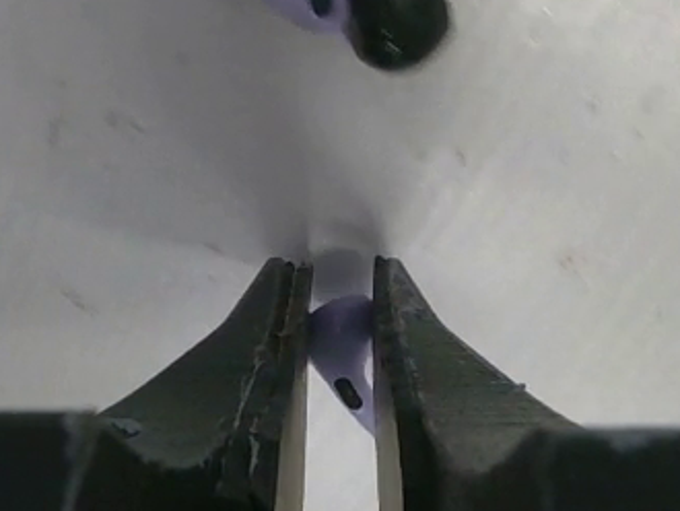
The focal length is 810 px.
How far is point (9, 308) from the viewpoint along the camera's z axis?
0.157 meters

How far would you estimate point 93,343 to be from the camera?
163mm

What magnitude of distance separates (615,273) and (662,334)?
2.1 centimetres

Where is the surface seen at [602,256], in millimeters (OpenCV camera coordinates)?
(51, 0, 159)

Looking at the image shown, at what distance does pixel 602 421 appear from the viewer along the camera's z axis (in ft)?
0.609

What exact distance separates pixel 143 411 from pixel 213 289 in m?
0.078

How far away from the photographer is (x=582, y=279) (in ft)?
0.530

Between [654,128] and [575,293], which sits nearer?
[654,128]

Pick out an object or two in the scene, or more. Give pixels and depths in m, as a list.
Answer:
- black earbud (382, 3): 0.118 m
- lavender earbud (341, 343): 0.151 m

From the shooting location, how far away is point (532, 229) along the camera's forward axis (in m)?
0.154

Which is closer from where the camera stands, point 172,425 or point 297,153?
point 172,425

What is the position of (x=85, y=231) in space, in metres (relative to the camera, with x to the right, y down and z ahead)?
(-0.046, -0.005, 0.147)

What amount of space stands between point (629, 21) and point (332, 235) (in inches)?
2.52

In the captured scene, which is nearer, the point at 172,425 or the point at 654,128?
the point at 172,425

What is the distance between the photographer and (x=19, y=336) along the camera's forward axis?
16.1cm

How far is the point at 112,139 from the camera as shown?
0.137m

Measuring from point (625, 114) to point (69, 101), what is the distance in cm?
9.6

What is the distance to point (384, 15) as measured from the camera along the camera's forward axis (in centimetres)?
11.9
